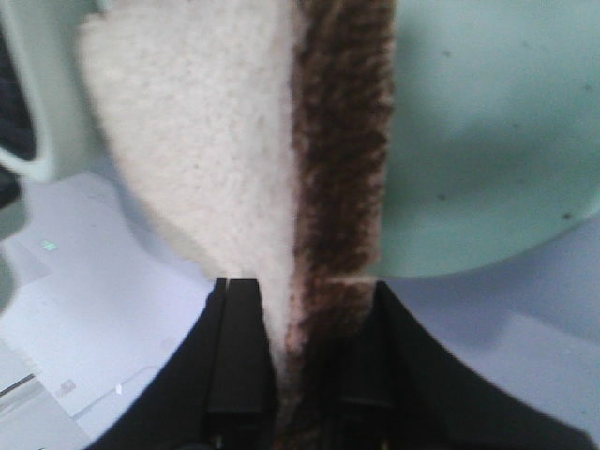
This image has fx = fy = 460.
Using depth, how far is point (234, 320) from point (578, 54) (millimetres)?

89 mm.

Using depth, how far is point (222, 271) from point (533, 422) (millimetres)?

104 mm.

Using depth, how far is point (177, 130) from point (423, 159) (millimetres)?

73 mm.

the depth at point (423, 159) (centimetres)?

12.9 cm.

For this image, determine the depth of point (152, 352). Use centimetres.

32.3 cm.

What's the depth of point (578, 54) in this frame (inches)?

3.8 in.

